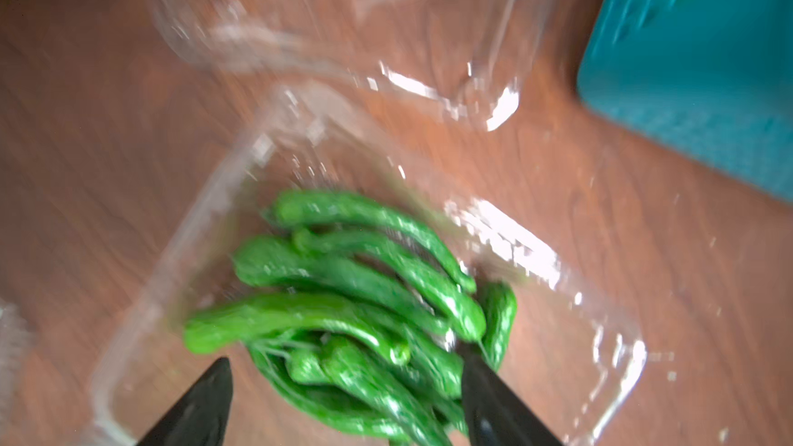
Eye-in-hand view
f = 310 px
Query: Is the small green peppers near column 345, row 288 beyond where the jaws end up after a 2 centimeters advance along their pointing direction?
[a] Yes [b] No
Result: [a]
